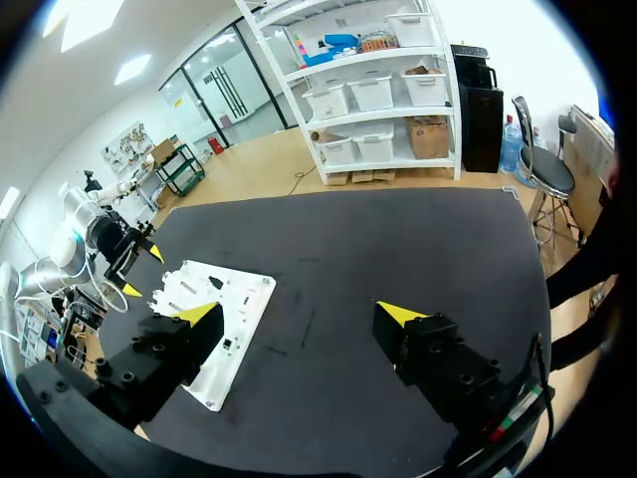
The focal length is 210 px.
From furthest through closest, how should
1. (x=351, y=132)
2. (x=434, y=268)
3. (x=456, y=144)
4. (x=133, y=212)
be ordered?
1. (x=133, y=212)
2. (x=351, y=132)
3. (x=456, y=144)
4. (x=434, y=268)

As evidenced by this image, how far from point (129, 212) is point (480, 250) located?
4.281 meters

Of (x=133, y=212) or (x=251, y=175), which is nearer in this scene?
(x=251, y=175)

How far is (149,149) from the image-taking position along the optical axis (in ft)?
9.603

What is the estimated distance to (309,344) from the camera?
0.260m

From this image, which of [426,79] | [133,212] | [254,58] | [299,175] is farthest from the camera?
[133,212]

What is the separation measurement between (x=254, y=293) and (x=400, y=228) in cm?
27.3

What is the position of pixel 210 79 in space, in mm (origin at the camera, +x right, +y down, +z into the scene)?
(-1653, -2645, 2627)

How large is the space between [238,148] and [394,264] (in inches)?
144.97

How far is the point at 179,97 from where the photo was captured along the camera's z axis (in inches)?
114.86

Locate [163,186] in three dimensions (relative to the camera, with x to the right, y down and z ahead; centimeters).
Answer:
(-251.4, -81.1, 303.2)

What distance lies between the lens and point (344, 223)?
0.388 m

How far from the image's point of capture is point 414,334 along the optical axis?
0.063m

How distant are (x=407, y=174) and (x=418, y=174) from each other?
8.7cm

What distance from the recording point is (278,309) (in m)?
0.316

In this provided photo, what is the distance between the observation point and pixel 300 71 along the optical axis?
3.624 ft

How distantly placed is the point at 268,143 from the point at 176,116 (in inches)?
95.21

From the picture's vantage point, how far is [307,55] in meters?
1.055

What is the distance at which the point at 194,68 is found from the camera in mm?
2451

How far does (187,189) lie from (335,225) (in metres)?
3.255

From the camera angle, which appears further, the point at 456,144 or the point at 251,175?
the point at 251,175

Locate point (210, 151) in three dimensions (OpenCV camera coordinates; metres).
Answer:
(-1.950, -1.644, 3.745)

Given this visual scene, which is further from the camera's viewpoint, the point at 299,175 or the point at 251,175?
the point at 251,175
